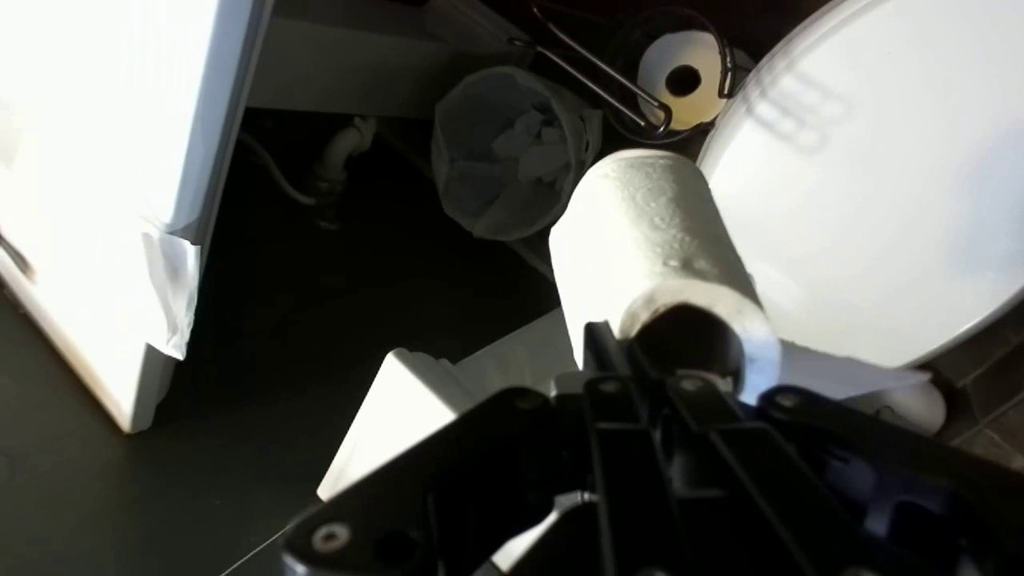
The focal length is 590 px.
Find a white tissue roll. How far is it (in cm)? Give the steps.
Location: (684, 49)
Edges: (672, 33), (688, 128)
Apparent size = sqrt((688 - 672)^2 + (128 - 33)^2) = 96 px
Actual size: about 12.8 cm
Depth = focal length * actual size / apparent size = 590 * 12.8 / 96 = 78.7 cm
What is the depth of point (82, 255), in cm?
50.4
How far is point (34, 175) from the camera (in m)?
0.510
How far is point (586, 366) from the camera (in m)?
0.150
